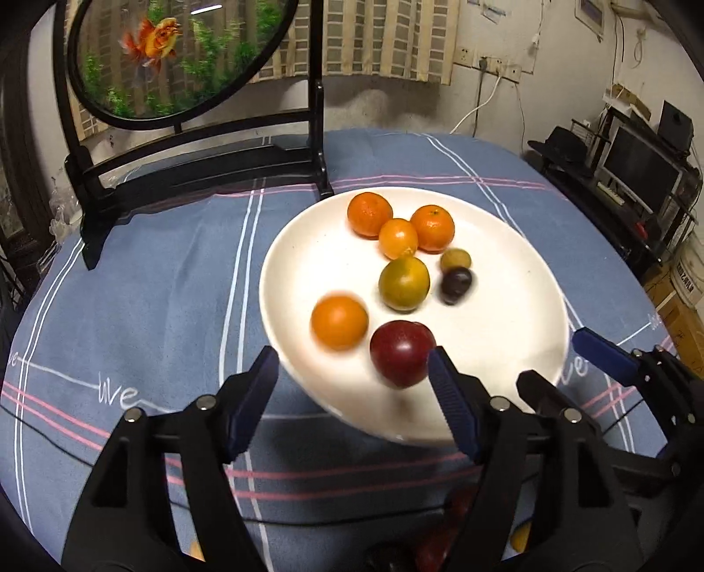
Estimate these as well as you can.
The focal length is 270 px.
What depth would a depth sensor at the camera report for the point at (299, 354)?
162 millimetres.
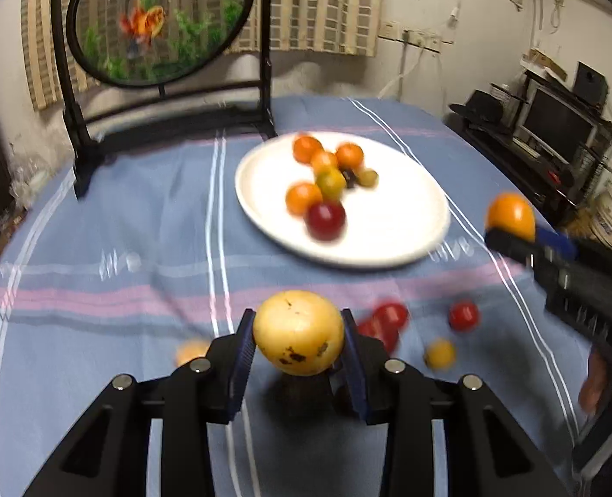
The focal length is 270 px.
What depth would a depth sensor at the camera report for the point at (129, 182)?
327 millimetres.
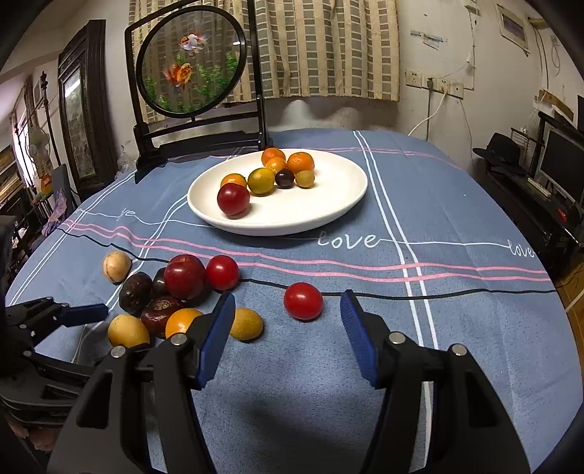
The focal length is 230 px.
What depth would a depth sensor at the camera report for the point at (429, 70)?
699 millimetres.
